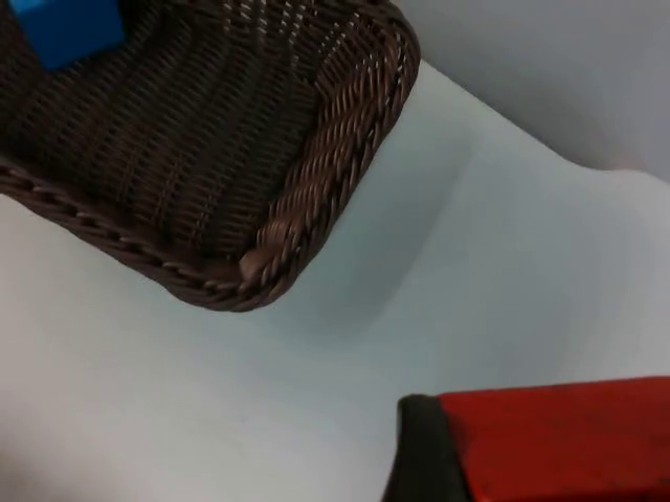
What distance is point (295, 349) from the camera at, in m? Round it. Looks like 0.36 m.
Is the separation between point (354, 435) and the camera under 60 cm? yes
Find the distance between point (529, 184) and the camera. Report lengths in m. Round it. Point (529, 184) sits about 0.41 m away.
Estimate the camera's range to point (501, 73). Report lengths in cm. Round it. I'd say 42 cm.
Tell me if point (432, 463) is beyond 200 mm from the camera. no
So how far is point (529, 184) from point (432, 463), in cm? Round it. Just about 35 cm.
